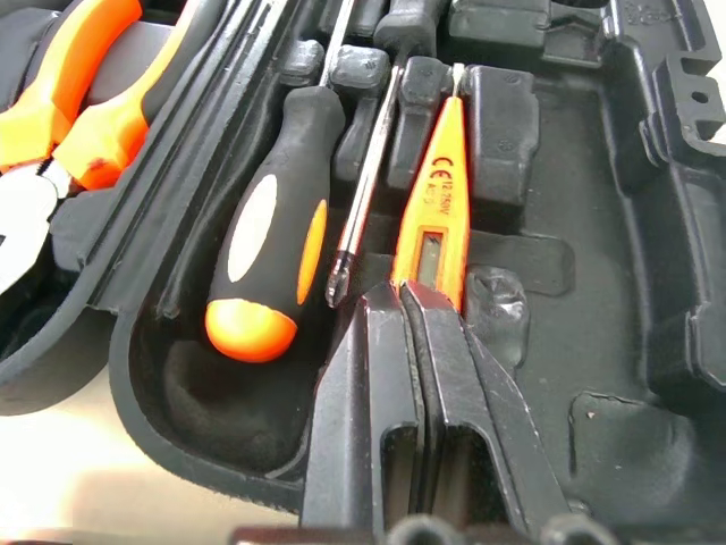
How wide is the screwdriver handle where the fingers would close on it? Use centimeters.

2.3 cm.

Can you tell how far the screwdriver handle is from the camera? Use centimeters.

10.8 cm.

